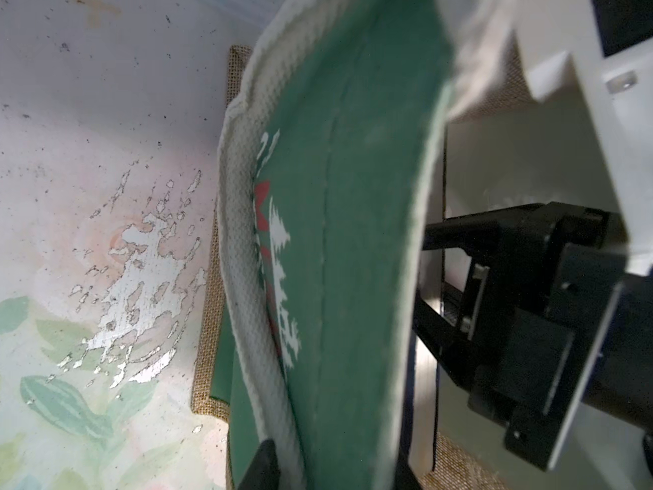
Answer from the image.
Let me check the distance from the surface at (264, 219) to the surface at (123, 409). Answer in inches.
approx. 8.1 in
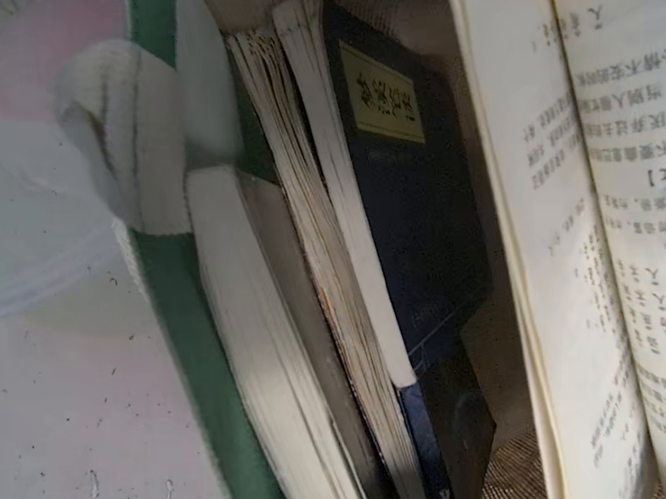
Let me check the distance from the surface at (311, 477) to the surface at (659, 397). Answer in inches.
approx. 4.2 in
